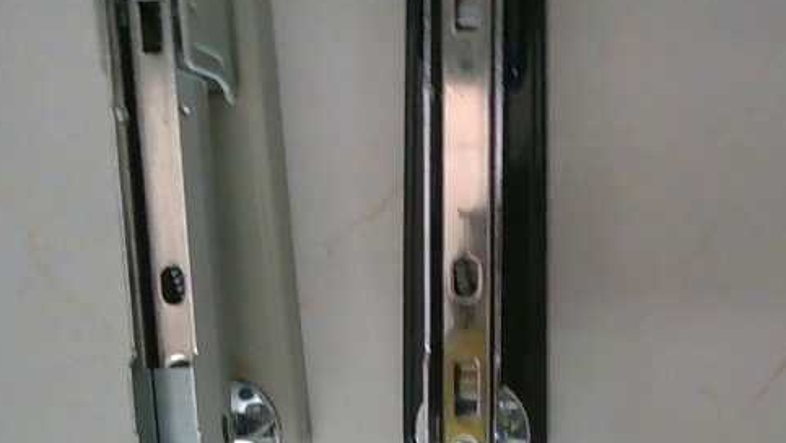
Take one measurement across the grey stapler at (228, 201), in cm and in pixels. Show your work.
True size ≈ 3.8 cm
Endpoints: (123, 211), (286, 197)
Size in the image = √((286 - 123)² + (211 - 197)²) = 164 px
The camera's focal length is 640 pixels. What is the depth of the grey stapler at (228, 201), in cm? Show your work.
Depth = focal length · true size / size in the image = 640 · 3.8 / 164 = 14.8 cm
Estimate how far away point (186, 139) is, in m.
0.136
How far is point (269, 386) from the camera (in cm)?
16.4
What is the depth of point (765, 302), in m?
0.155
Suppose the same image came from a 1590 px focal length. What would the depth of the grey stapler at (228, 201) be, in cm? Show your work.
Depth = focal length · true size / size in the image = 1590 · 3.8 / 164 = 36.8 cm
